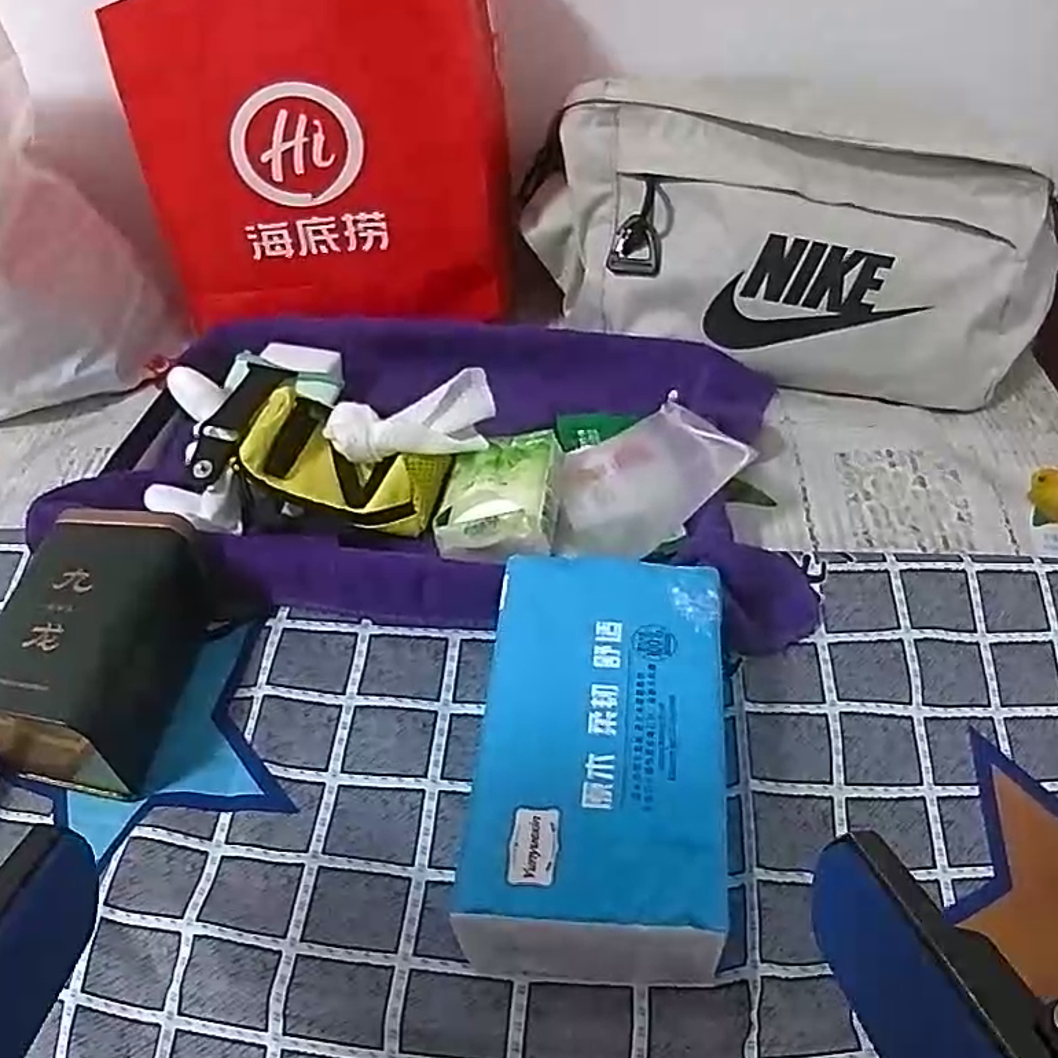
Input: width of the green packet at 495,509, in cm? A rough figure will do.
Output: 6 cm wide.
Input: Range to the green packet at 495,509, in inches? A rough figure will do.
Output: It's about 16 in away.
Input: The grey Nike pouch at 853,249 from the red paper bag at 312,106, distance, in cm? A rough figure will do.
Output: Around 34 cm.
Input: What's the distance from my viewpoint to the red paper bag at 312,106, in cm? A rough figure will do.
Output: About 44 cm.
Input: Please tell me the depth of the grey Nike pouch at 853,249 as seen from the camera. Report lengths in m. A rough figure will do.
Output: Its depth is about 0.44 m.
